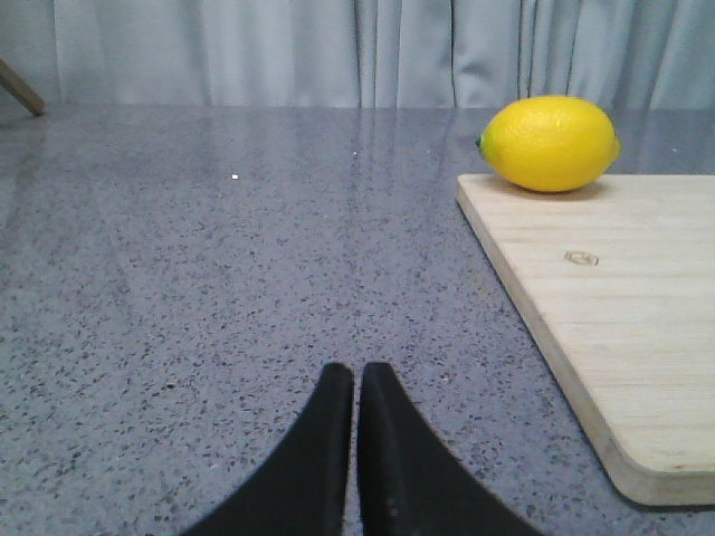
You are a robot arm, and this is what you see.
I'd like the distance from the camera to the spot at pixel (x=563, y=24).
I'd say 68.2 cm.

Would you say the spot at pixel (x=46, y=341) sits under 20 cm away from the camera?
Nope

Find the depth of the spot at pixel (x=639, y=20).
68.6 cm from the camera.

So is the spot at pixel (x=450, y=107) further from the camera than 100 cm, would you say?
Nope

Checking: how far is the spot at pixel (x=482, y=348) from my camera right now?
I'd estimate 25.1 cm.

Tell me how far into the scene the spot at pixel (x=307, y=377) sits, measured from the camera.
Looks like 23.1 cm.

